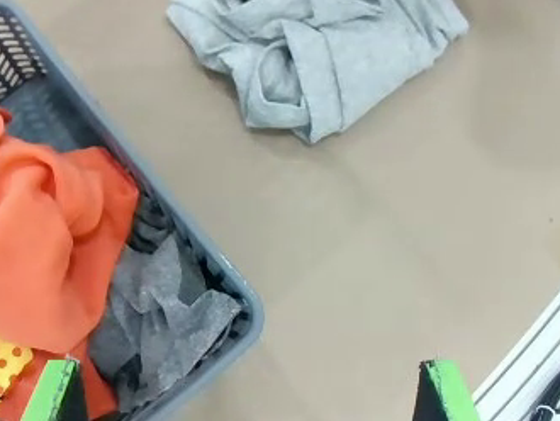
What distance is there between the spot at pixel (43, 350) and the spot at pixel (104, 92)? Report lengths in cm.
=> 24.4 centimetres
For the spot at pixel (43, 350) and the spot at pixel (151, 160), which is farther from the camera?
=> The spot at pixel (151, 160)
distance from the spot at pixel (518, 316) to the spot at pixel (151, 160)? Report lengths in cm.
=> 34.8 centimetres
Estimate how far from the lens the spot at pixel (472, 104) is. Report lengths in cm.
=> 53.9 centimetres
How far away does the spot at pixel (94, 5) sit from the point where this was shot? Report lengths in cm.
=> 52.5 centimetres
